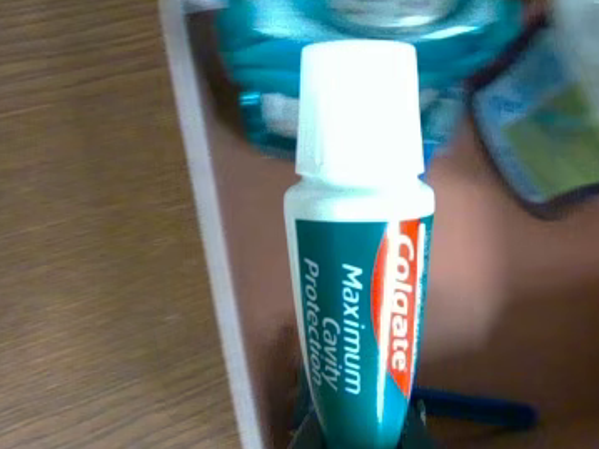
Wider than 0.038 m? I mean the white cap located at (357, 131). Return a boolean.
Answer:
False
